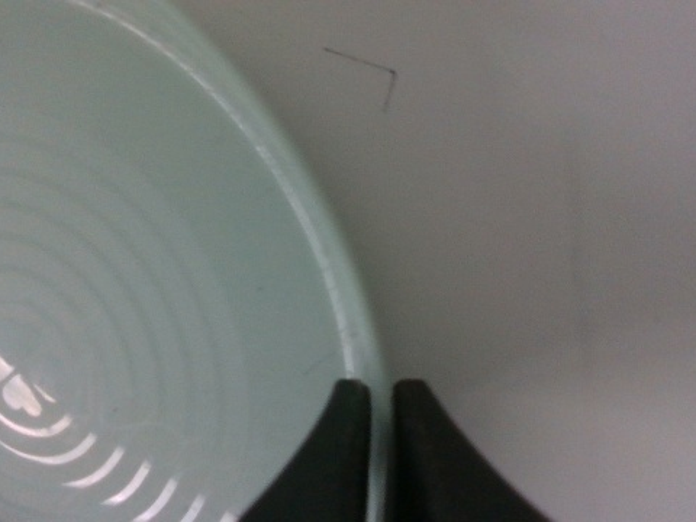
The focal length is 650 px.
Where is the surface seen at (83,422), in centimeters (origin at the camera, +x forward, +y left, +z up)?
(14.5, 5.9, -3.6)

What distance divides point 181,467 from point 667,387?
9.8 cm

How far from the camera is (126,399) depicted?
0.141 m

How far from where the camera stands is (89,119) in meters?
0.130

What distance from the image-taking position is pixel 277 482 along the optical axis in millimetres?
83

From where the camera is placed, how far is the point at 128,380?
0.459 feet

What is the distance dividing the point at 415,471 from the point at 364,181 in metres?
0.055

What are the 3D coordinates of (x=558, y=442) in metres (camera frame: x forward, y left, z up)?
(0.123, -0.039, -0.034)

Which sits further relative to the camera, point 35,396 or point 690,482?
point 35,396

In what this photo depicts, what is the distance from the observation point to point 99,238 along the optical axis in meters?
0.135

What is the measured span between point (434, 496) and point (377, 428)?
0.157 ft

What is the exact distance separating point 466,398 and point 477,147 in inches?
1.86

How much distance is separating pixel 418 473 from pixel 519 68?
6.9 centimetres

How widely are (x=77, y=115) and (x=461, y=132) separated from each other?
0.076 metres

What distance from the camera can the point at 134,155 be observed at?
0.129 metres

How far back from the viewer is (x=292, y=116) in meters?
0.124

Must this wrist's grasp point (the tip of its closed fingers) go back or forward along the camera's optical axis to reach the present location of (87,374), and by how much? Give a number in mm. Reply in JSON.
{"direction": "forward", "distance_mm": 23}

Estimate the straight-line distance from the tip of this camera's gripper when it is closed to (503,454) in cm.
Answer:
2.7

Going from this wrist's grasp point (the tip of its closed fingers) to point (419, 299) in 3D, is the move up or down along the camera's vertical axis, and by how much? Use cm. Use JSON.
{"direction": "up", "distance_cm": 2.5}

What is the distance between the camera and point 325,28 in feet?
0.392

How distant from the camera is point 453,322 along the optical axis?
0.124 m

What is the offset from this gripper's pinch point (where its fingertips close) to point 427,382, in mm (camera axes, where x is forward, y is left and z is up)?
(8, -11, 9)

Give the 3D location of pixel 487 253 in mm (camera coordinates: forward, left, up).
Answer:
(120, -25, 1)

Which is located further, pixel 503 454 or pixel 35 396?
pixel 35 396
